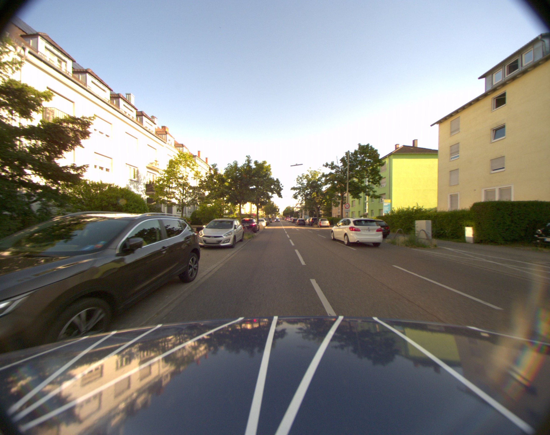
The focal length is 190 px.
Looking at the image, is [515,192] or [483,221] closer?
[483,221]

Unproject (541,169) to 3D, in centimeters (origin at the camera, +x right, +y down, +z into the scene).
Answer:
(1866, -352, 1358)

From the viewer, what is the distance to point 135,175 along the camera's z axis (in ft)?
65.2

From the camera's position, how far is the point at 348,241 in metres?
10.1

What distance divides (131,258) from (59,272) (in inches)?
26.9

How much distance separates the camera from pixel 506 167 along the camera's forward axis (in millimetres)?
15684

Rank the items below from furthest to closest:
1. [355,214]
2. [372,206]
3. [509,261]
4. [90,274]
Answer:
1. [355,214]
2. [372,206]
3. [509,261]
4. [90,274]

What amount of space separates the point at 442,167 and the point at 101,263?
1159 inches

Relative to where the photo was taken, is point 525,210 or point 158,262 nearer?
point 158,262

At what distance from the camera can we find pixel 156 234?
11.6 ft

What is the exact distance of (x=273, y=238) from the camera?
1568cm

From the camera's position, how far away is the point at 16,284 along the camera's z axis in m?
1.86

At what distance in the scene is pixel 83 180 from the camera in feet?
22.8

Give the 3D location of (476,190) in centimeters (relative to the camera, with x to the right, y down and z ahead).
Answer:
(1881, -272, 1811)

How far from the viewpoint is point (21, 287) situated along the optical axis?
1.85 meters

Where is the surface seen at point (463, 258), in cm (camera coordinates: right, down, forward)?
(766, 158, 788)

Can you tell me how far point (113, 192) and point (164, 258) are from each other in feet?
41.3

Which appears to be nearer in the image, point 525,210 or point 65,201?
point 65,201

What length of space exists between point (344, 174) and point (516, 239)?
14308 millimetres

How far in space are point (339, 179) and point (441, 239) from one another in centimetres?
1073

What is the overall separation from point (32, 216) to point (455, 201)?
30.4m

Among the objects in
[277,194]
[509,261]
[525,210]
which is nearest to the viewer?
[509,261]

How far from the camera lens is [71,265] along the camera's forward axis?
2.44m
